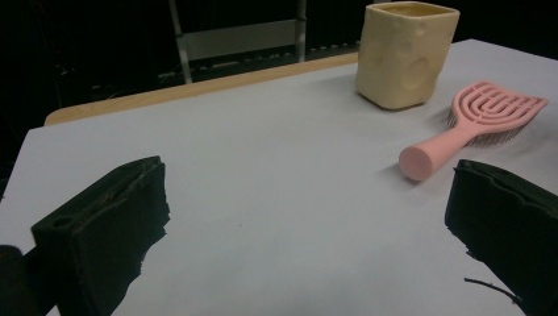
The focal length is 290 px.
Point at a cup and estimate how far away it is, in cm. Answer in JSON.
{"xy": [409, 26], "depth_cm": 29.4}
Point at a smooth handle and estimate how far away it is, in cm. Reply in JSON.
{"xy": [423, 157], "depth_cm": 23.6}
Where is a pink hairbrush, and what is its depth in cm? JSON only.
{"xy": [492, 111], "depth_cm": 29.6}
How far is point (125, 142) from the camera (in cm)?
30.9
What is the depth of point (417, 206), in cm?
23.3
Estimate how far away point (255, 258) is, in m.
0.196
